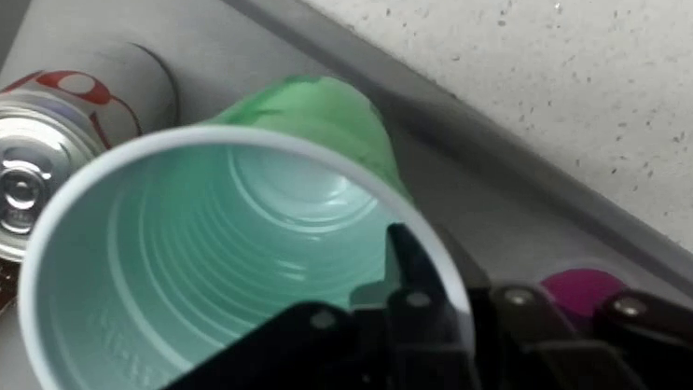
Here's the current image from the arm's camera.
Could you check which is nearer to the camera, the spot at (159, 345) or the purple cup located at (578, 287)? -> The spot at (159, 345).
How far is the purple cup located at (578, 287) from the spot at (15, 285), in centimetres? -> That's roughly 27.4 centimetres.
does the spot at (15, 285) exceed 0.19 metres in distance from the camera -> yes
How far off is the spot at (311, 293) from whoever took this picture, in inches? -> Roughly 8.6 inches.
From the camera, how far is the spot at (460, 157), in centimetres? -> 32.1 centimetres.
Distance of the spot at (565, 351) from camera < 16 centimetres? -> yes
